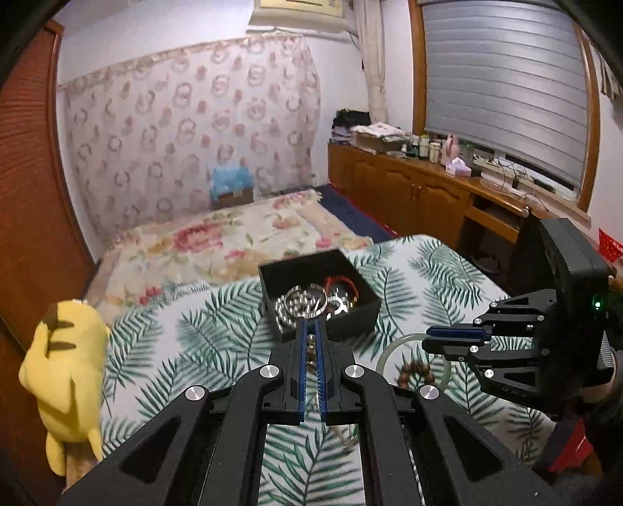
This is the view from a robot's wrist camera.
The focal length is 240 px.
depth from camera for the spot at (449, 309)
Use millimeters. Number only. 333
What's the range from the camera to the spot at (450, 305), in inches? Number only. 13
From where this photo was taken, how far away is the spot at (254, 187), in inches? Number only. 82
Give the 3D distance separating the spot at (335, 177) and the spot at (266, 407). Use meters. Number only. 2.41
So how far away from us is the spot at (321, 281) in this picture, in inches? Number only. 15
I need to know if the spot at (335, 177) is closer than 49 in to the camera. no
